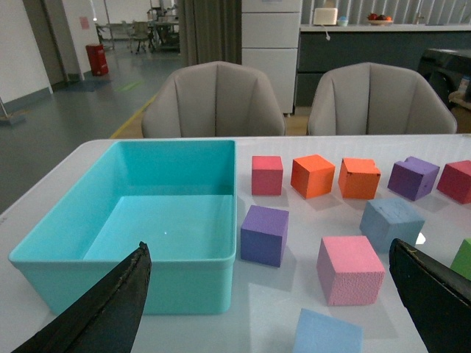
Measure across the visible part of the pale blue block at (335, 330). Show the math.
Actual size ≈ 6.1 cm
Edge pixels: (296, 330), (362, 330)
Size in the image = 362 − 296 = 66 px
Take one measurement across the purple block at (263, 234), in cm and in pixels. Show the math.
Actual size ≈ 7.9 cm
Edge pixels: (258, 262), (268, 207)
Size in the image = √((268 − 258)² + (262 − 207)²) = 56 px
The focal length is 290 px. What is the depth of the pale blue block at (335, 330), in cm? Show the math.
Depth = focal length × actual size ÷ size in the image = 290 × 6.1 ÷ 66 = 26.8 cm
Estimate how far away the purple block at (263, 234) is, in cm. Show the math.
Depth = focal length × actual size ÷ size in the image = 290 × 7.9 ÷ 56 = 40.9 cm
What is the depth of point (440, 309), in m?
0.08
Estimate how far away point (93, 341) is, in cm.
6.7
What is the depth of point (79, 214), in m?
0.43
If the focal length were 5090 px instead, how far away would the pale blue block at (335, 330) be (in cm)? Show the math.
Depth = focal length × actual size ÷ size in the image = 5090 × 6.1 ÷ 66 = 470.4 cm
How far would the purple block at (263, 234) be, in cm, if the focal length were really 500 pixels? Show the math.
Depth = focal length × actual size ÷ size in the image = 500 × 7.9 ÷ 56 = 70.5 cm
